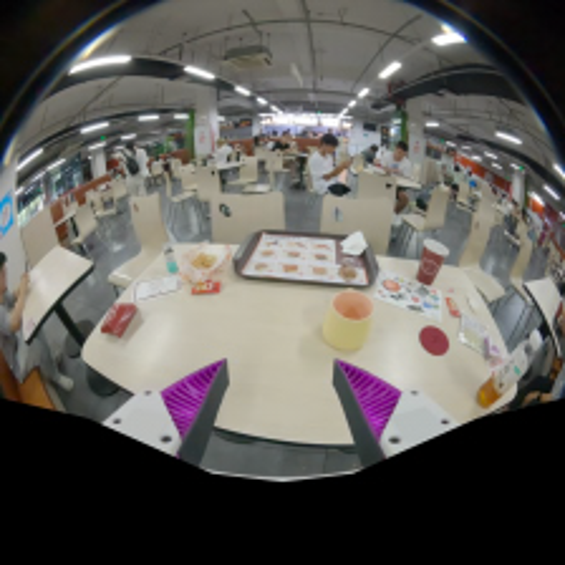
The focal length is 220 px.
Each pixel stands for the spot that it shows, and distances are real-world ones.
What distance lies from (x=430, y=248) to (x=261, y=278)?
1.636 feet

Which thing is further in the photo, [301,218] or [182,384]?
[301,218]

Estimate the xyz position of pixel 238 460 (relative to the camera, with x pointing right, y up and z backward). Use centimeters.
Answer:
(-21.2, -85.0, -76.7)

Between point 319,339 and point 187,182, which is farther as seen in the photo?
point 187,182

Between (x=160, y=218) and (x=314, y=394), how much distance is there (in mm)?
1320

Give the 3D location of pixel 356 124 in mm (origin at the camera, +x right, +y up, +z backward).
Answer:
(2574, 5458, -5881)

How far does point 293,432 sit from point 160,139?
8580 millimetres

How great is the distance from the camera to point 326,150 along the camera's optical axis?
227.5 cm

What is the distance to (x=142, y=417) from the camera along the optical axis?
0.07m

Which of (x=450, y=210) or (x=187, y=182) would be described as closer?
(x=187, y=182)

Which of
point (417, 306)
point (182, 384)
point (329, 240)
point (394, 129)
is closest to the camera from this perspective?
point (182, 384)

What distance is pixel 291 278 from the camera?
1.947 feet

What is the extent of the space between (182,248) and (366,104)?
26.983 feet

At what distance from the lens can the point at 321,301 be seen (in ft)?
1.78

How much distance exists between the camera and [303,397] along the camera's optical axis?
34.5 centimetres

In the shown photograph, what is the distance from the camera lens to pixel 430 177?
4.96m

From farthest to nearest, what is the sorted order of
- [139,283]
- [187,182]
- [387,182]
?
[187,182]
[387,182]
[139,283]

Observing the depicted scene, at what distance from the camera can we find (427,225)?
5.657ft

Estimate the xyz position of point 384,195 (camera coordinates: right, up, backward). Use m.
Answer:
(0.880, 0.747, -1.660)

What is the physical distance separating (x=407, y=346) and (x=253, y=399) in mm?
340

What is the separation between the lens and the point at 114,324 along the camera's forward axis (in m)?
0.42

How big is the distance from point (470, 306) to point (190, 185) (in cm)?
376.6

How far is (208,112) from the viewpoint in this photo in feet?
16.36
